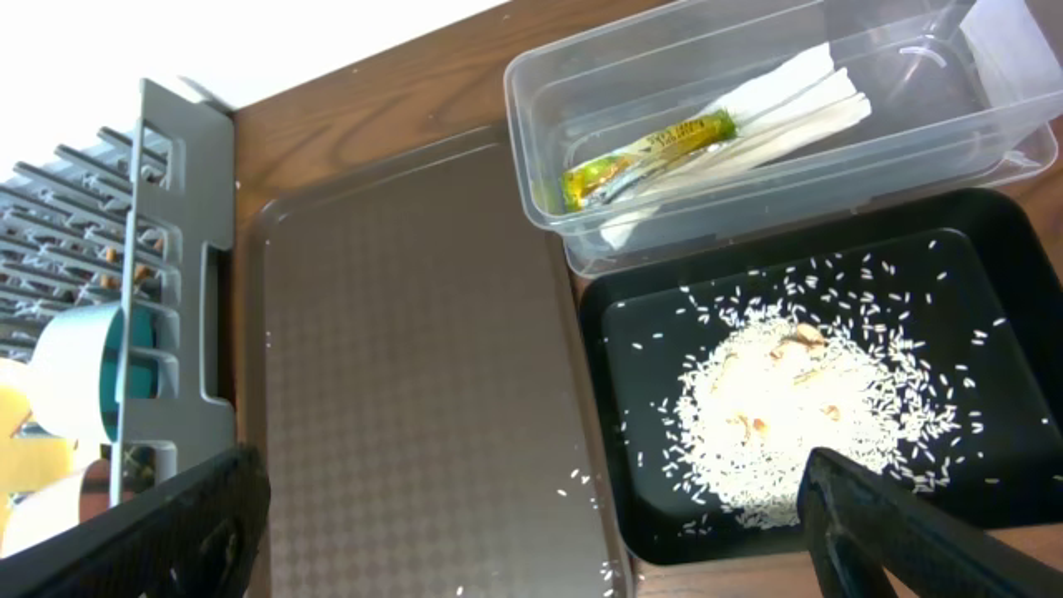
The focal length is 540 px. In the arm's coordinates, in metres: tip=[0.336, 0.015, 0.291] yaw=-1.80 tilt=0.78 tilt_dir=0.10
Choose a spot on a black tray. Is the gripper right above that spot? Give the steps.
Black tray: pixel (1002, 283)
Going straight down, the gripper lands at: (657, 472)
Gap right in the image ≈ 0.218 m
Gap up in the image ≈ 0.114 m
Image right, in the arm's axes = (cos(yaw), sin(yaw)) = (cos(-1.80), sin(-1.80)) = (-0.227, -0.974)
Image up, in the arm's axes = (-sin(yaw), cos(yaw)) = (0.974, -0.227)
Move = gap right * image right + gap up * image up = 0.218 * (-0.227, -0.974) + 0.114 * (0.974, -0.227) = (0.062, -0.238) m
Goal = tip + move = (0.336, 0.015) + (0.062, -0.238) = (0.398, -0.223) m
Length of the move = sqrt(0.062^2 + (-0.238)^2) = 0.246 m
Lined up (within 0.02 m)? 0.246 >= 0.02, so no
